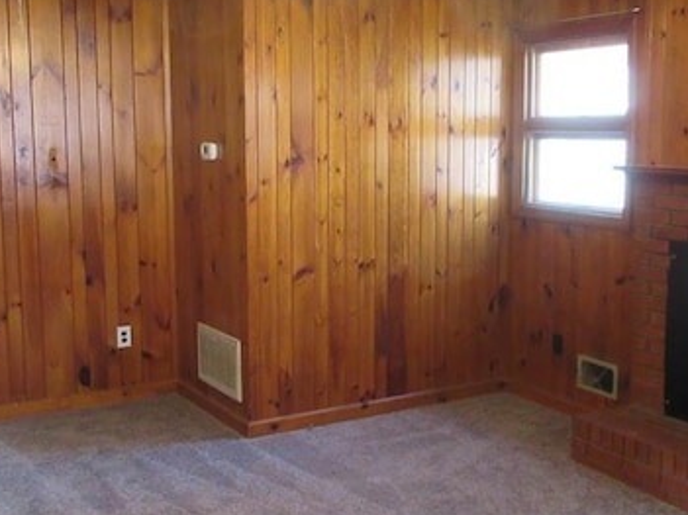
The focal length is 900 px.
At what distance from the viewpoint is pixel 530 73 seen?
4.95 m

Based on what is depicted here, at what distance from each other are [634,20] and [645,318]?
1394mm

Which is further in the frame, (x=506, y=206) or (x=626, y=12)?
(x=506, y=206)

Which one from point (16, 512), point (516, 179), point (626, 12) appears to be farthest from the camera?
point (516, 179)

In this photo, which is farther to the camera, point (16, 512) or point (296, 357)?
point (296, 357)

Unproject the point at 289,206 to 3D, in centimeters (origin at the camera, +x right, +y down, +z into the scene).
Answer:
(-27, -25, 440)

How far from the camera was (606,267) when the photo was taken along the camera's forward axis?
14.9 ft

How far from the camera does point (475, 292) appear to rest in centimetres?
509

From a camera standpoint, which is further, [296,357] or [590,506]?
[296,357]

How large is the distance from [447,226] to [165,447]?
1.89 meters

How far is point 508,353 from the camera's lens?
17.1ft

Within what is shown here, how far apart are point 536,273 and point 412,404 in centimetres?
98

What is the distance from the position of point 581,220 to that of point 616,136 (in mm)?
471

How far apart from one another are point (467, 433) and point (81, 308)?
2.18 metres

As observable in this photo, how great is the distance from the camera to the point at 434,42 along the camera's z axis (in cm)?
477

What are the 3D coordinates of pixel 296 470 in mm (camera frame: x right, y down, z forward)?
(-209, 945, 3998)

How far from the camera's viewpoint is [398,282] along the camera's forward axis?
15.8 feet

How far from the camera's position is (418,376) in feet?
16.2

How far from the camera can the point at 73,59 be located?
4758 mm

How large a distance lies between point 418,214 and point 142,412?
6.03 feet

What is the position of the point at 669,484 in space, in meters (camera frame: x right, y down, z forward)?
(1.30, 0.91, 3.66)

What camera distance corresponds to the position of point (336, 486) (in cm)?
383

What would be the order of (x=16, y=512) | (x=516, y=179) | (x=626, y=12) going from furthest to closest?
(x=516, y=179)
(x=626, y=12)
(x=16, y=512)
